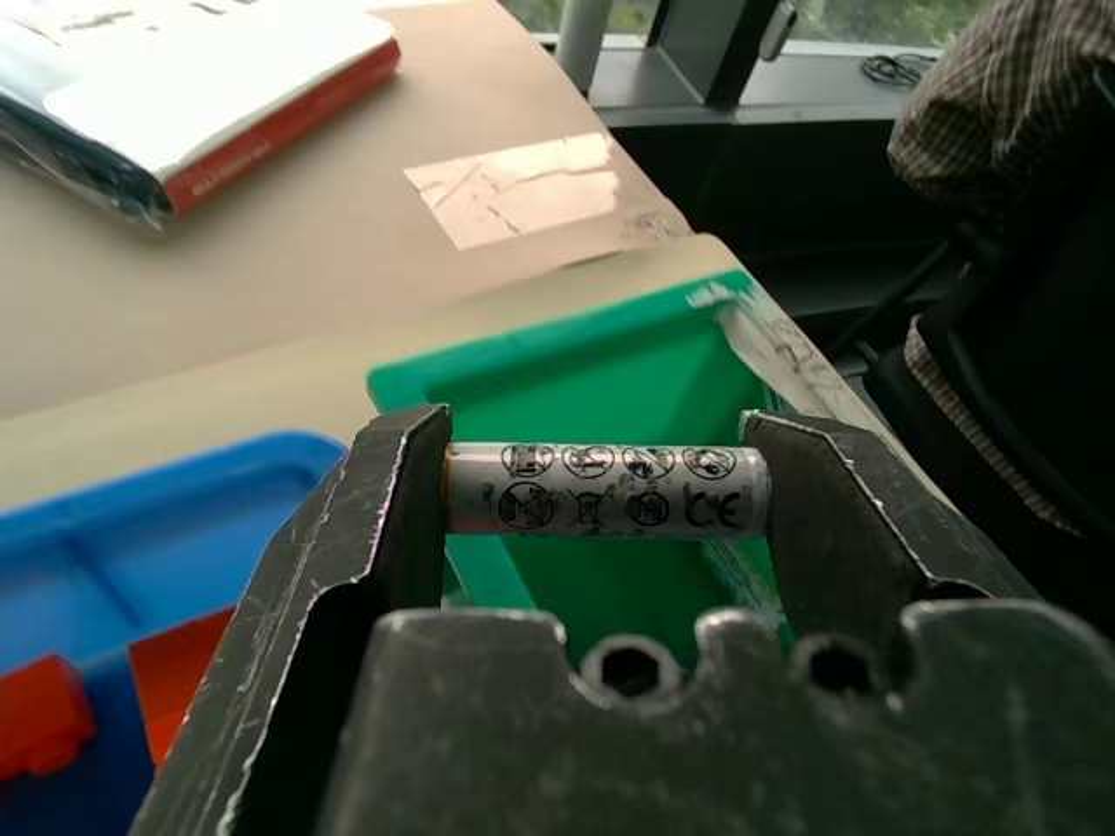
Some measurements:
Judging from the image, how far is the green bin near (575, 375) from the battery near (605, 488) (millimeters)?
Between the green bin near (575, 375) and the battery near (605, 488), the distance is 97 millimeters.

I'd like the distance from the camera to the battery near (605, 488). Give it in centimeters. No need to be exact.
Relative to the camera, the battery near (605, 488) sits at a depth of 10 centimeters.

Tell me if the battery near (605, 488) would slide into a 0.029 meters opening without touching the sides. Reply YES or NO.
YES

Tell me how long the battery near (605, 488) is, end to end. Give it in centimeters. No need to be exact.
The longest side of the battery near (605, 488) is approximately 5 centimeters.

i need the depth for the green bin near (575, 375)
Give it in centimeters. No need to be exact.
Seen from the camera, the green bin near (575, 375) lies at a depth of 19 centimeters.

